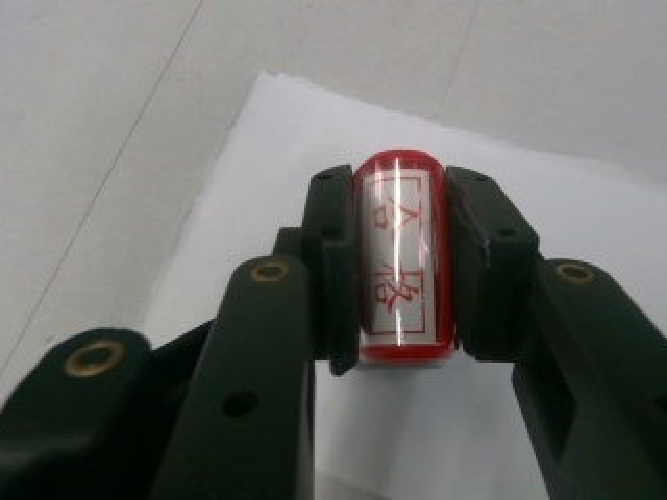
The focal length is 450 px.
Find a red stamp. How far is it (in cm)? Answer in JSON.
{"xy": [401, 259], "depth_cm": 10.1}
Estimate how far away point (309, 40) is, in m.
0.153
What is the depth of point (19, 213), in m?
0.142
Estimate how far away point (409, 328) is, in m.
0.098
